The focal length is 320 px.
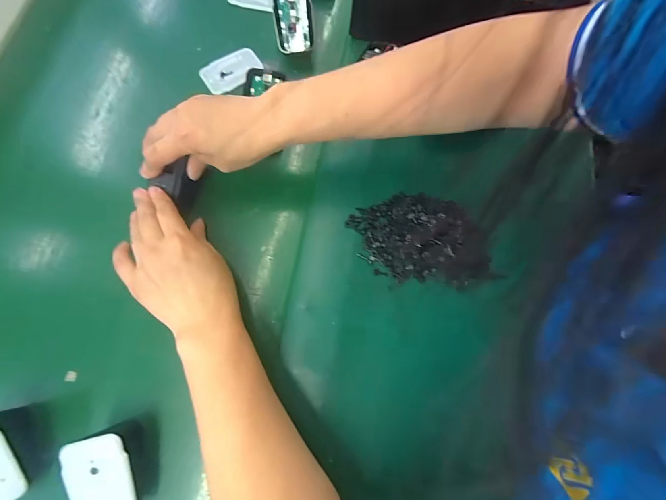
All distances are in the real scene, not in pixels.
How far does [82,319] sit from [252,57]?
0.842 m

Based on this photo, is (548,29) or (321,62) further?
(321,62)

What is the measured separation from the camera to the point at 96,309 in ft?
2.965

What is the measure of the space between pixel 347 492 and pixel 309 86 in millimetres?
332

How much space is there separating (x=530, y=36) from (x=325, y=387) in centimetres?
30.9

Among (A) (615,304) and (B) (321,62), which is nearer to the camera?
(A) (615,304)

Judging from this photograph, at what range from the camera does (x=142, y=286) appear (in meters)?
0.255

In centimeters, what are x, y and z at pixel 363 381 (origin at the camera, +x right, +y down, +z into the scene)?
(2.8, 12.2, 29.6)

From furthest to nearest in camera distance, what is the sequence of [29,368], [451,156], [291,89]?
[29,368] → [451,156] → [291,89]

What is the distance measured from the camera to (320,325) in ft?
0.964

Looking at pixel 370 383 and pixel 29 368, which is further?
pixel 29 368

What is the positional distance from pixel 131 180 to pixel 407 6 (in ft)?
4.178

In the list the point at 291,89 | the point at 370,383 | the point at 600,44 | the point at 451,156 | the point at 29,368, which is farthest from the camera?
the point at 29,368

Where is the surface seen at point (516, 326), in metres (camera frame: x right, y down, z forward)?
(0.179, 0.075, 0.311)

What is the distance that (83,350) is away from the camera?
2.693 feet

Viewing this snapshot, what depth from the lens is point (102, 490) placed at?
0.237 meters

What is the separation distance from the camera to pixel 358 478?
26.7 cm

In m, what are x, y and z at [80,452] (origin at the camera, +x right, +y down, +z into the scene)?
(-0.185, 0.149, 0.235)

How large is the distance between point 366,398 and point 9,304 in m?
0.958

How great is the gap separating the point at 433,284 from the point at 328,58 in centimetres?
29.0

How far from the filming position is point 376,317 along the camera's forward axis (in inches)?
12.15

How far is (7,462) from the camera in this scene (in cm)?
24.2

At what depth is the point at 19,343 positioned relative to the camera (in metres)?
0.736
